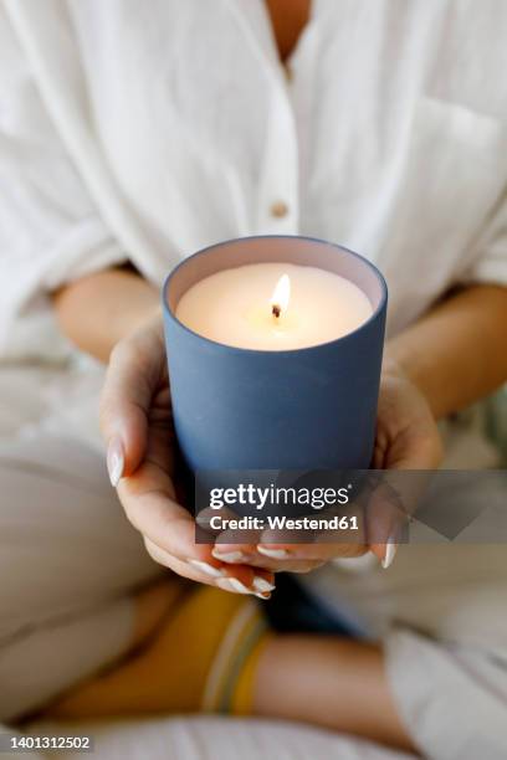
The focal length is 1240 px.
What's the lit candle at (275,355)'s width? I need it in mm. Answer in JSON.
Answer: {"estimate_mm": 88}
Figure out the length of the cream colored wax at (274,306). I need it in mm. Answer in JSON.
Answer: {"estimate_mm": 76}
